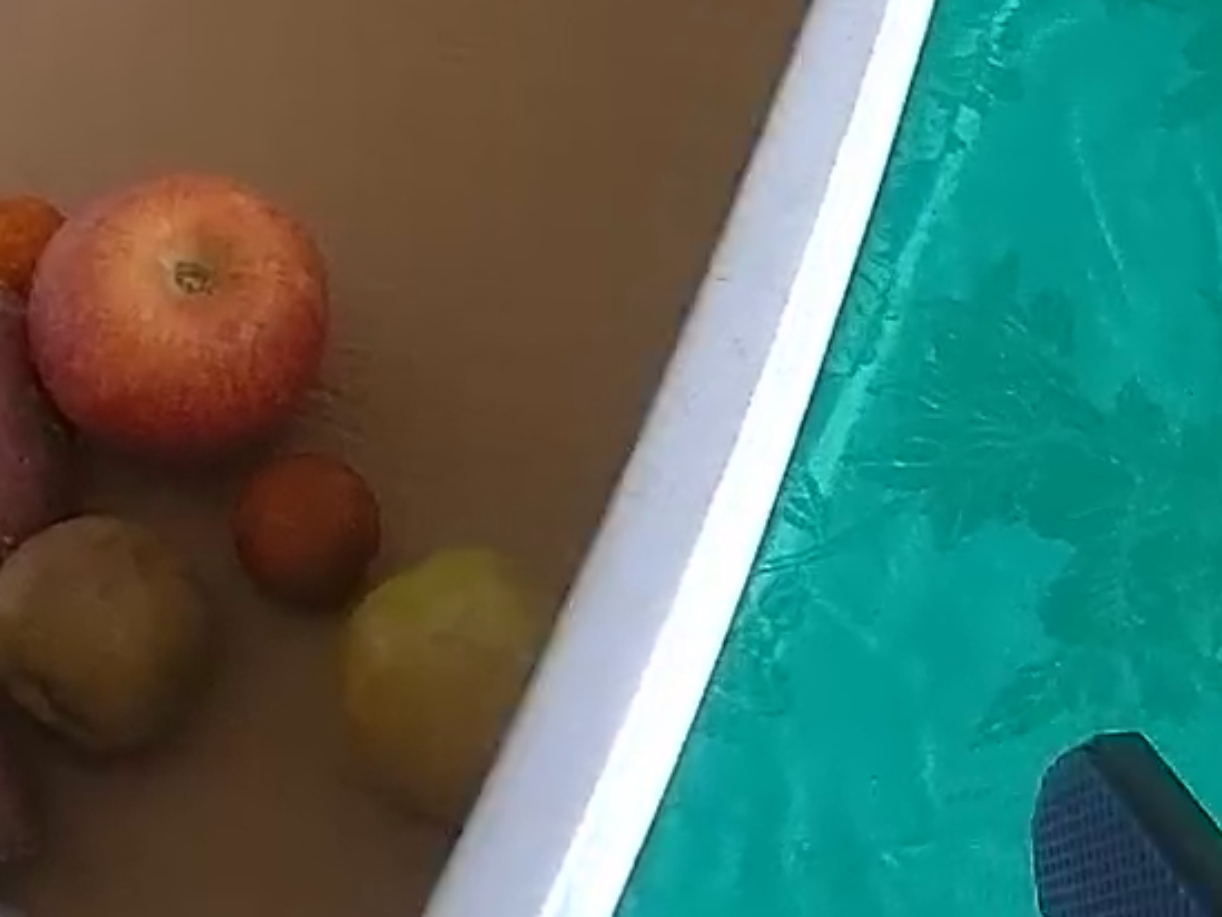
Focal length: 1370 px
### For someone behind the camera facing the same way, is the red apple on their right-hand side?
no

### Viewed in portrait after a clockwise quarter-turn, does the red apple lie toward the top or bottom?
top

